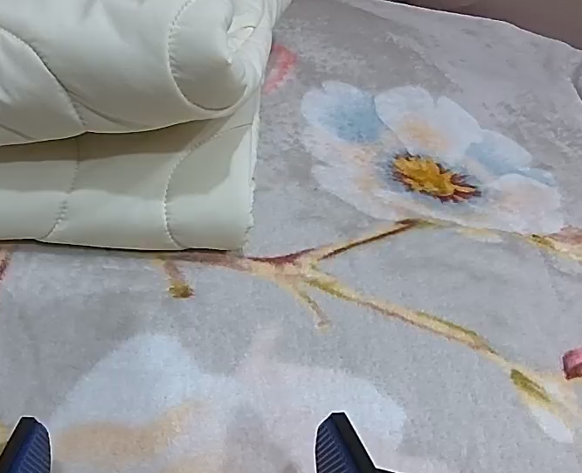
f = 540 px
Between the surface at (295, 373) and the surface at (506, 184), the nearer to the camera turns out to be the surface at (295, 373).
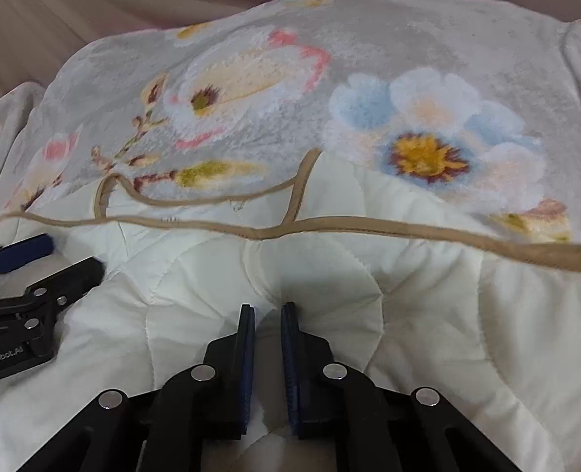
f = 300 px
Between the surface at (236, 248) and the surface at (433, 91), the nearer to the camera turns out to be the surface at (236, 248).
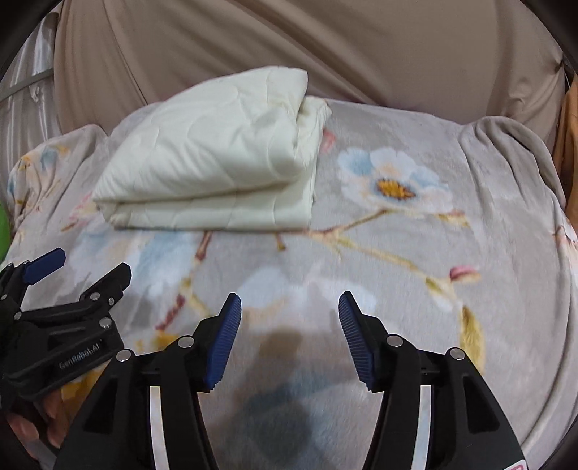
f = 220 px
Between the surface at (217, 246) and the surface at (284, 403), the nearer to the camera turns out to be the surface at (284, 403).
